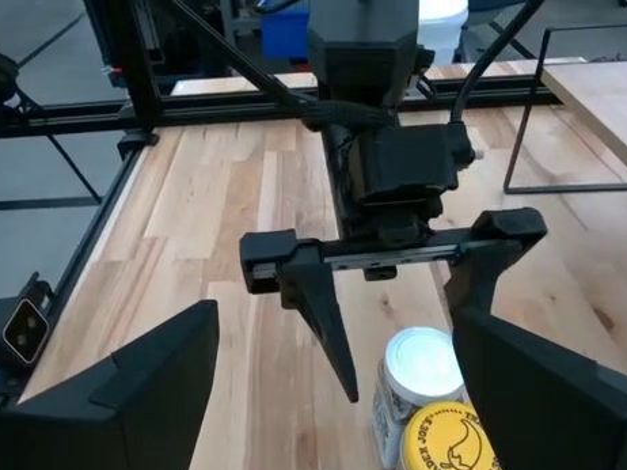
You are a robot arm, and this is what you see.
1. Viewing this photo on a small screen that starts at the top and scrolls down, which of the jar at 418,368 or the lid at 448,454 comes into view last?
The lid
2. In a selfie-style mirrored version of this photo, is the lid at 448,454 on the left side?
Yes
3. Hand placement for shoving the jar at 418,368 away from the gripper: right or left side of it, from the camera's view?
Left
